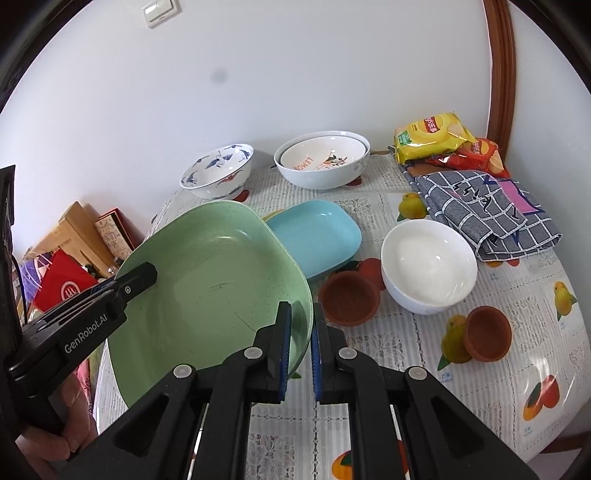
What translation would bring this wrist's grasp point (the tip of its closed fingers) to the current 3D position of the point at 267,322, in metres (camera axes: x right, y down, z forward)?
(-0.021, 0.006, 0.002)

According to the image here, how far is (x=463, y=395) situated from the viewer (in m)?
0.17

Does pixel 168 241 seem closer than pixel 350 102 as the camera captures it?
Yes

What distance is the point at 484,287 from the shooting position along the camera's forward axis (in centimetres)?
24.2

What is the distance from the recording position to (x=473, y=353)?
0.578 ft

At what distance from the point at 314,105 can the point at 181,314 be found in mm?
511

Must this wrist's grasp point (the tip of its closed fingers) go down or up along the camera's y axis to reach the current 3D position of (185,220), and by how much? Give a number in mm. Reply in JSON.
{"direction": "up", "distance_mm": 61}

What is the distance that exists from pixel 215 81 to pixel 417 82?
1.579ft

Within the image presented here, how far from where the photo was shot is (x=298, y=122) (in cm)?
48.6

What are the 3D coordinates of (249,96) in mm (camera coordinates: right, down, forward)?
(-118, -362, 434)

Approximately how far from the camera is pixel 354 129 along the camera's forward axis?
0.49 metres

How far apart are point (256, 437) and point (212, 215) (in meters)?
0.24

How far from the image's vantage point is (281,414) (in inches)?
8.10

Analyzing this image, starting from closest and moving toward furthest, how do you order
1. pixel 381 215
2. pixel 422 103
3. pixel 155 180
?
pixel 381 215 < pixel 422 103 < pixel 155 180

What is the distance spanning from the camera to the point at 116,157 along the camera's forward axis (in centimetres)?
50.1

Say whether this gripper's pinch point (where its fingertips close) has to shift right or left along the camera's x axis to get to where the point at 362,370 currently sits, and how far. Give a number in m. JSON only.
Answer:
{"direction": "right", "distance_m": 0.019}

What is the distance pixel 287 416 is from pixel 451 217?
0.34 metres

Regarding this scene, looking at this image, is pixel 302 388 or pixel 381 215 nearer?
pixel 302 388

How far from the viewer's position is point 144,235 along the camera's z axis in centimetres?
74.4

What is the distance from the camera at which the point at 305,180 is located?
395 millimetres

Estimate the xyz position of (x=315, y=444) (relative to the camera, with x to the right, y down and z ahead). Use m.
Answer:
(0.016, 0.204, 0.177)

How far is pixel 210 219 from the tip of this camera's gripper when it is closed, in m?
0.10

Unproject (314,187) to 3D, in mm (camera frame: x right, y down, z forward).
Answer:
(28, -120, 416)

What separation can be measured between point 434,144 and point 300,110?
312 millimetres

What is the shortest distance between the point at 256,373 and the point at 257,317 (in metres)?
0.07

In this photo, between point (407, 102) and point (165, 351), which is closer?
point (165, 351)

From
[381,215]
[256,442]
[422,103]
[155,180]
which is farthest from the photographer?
[155,180]
